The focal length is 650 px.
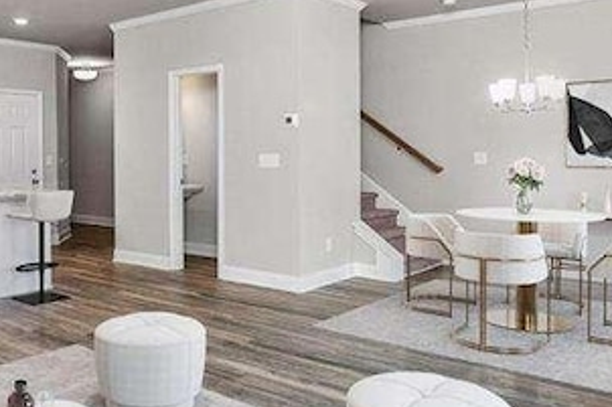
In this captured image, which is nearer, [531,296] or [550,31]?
[531,296]

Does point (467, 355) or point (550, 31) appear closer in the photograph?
point (467, 355)

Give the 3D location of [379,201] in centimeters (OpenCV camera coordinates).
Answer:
(87, -3, 817)

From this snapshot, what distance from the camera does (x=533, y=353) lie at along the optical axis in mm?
4442

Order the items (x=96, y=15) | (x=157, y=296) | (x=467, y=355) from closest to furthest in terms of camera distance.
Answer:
1. (x=467, y=355)
2. (x=157, y=296)
3. (x=96, y=15)

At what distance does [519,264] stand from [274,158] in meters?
2.64

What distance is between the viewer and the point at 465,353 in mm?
4393

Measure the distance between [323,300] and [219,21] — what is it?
3011mm

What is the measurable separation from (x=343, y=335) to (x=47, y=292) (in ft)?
9.31

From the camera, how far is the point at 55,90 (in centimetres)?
887

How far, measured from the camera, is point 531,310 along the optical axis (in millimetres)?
5006

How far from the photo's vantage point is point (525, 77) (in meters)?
6.90

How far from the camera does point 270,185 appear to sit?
20.8 feet

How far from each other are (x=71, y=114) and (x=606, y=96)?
840 cm

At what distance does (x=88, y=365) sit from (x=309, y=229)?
285 centimetres

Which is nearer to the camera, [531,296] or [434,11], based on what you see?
[531,296]

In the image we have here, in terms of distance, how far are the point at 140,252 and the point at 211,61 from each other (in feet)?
7.68

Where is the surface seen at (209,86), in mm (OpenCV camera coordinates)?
(-1268, -1528, 8321)

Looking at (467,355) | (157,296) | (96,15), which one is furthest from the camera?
(96,15)

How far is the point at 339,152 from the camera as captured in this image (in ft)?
22.1

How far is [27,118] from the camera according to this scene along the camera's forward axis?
8.40m

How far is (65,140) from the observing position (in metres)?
10.5

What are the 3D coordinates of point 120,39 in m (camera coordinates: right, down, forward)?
(-2.21, -1.95, 7.47)
